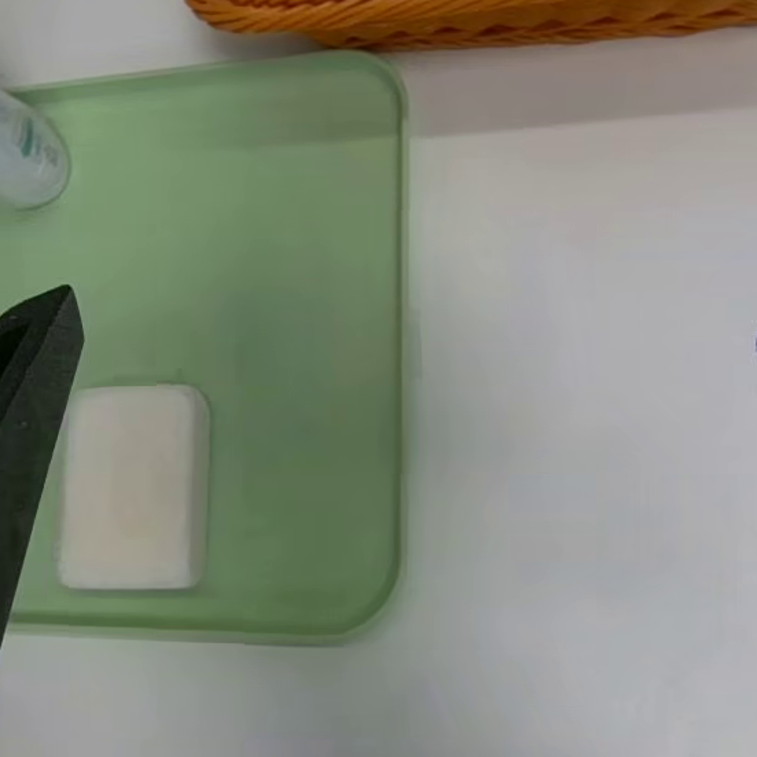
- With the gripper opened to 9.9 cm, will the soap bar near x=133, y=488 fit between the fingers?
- yep
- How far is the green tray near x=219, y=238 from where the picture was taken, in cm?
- That's 42.5 cm.
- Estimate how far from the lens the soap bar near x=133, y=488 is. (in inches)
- Its depth is about 14.7 in.
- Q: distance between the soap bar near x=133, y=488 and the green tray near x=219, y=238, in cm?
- Close to 12.6 cm.
